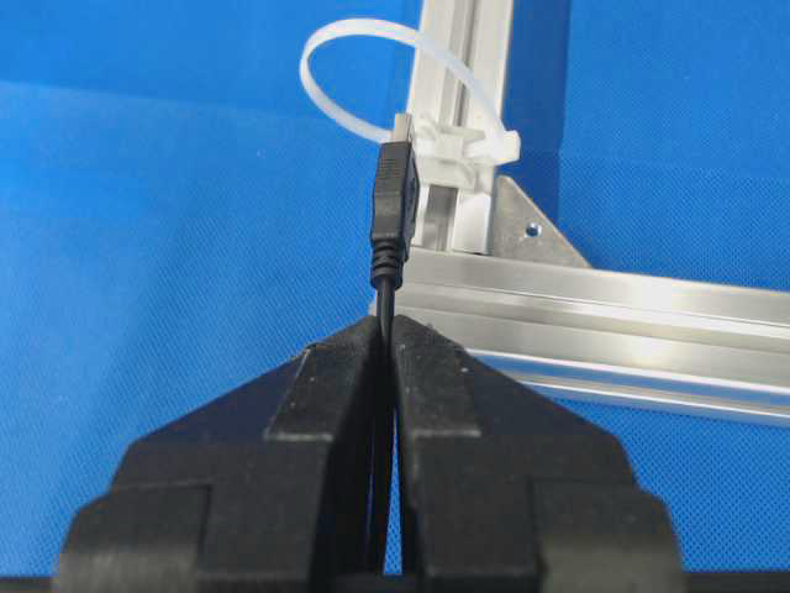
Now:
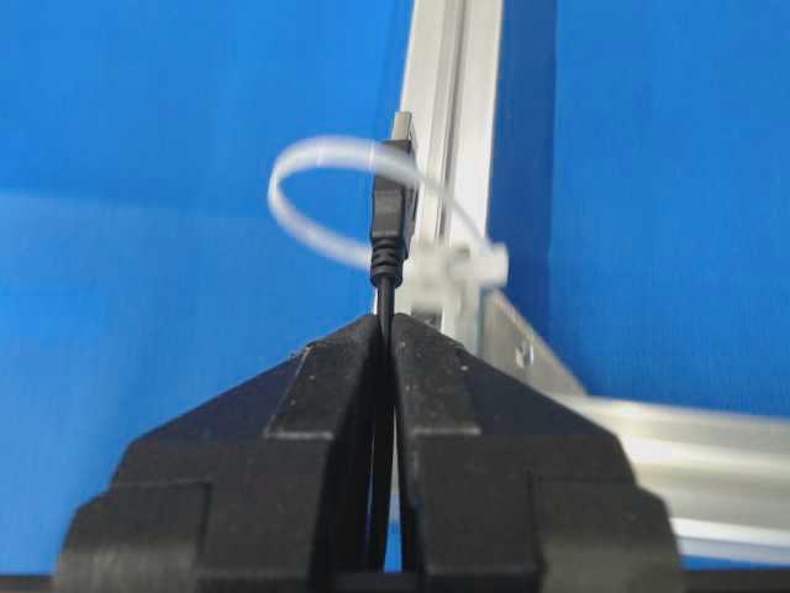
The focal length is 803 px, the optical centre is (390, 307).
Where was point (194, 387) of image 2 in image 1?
[225, 256]
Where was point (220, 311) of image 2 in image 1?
[250, 190]
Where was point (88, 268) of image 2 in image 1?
[127, 146]
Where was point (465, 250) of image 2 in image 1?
[481, 132]
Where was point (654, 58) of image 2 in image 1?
out of view
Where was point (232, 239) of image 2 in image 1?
[263, 123]
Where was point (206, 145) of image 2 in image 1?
[240, 35]
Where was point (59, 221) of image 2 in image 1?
[101, 102]
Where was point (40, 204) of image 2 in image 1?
[82, 86]
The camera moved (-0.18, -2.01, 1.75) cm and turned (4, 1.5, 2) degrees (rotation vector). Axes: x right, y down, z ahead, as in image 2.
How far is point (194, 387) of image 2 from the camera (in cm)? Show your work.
Match in image 1: (225, 256)
Lens distortion: small
Without the rotation = (225, 256) rotated by (-4, -1.5, -2) degrees = (203, 318)
Disparity in y = 318 - 387 = -69 px
Pixels from centre = 318 - 307 = 11 px
Depth = (focal length * move down - pixels from centre * move ahead) / disparity = (803 * (-2.01) - 11 * 1.75) / (-69) = (-1614.03 - 19.25) / (-69) = -1633.28 / (-69) = 23.7 cm
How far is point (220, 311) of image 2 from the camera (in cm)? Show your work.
Match in image 1: (250, 190)
Lens distortion: small
Without the rotation = (250, 190) rotated by (-4, -1.5, -2) degrees = (226, 252)
Disparity in y = 252 - 311 = -59 px
Pixels from centre = 252 - 307 = -55 px
Depth = (focal length * move down - pixels from centre * move ahead) / disparity = (803 * (-2.01) - (-55) * 1.75) / (-59) = (-1614.03 - (-96.25)) / (-59) = -1517.78 / (-59) = 25.7 cm
